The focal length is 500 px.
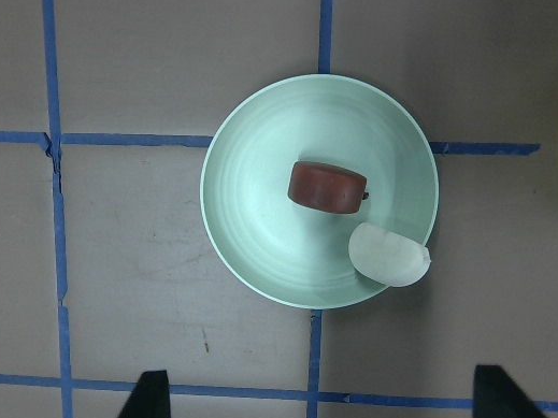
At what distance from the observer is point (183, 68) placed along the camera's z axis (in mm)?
427

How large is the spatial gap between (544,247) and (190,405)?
0.357 metres

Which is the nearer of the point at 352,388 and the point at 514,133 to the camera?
the point at 514,133

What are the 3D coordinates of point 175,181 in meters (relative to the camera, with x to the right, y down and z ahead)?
(-0.092, -0.025, 0.445)

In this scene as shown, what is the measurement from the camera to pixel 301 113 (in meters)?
0.422

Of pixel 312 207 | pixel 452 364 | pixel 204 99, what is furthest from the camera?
pixel 452 364

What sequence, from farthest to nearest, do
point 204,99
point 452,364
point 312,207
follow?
1. point 452,364
2. point 204,99
3. point 312,207

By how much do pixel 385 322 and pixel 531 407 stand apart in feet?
1.124

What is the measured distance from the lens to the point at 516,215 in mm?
434

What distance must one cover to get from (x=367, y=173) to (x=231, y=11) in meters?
0.179

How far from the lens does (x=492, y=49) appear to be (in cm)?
41.1

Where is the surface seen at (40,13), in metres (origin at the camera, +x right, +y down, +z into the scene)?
(-0.204, -0.168, 0.424)

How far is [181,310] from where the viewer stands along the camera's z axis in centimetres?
46.6

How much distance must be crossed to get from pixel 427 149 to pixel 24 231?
1.200 feet

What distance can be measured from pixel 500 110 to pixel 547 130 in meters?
0.044

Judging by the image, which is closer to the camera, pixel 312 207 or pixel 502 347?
pixel 312 207

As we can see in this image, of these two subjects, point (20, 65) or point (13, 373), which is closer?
point (20, 65)

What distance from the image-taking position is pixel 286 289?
43.8 centimetres

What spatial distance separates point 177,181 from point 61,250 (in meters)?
0.129

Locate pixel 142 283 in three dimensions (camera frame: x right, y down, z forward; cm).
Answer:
(-12.7, 6.9, 46.3)

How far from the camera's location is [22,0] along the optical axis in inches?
16.66

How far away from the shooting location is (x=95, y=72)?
1.414 ft

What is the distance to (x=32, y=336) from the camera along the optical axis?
0.478 meters
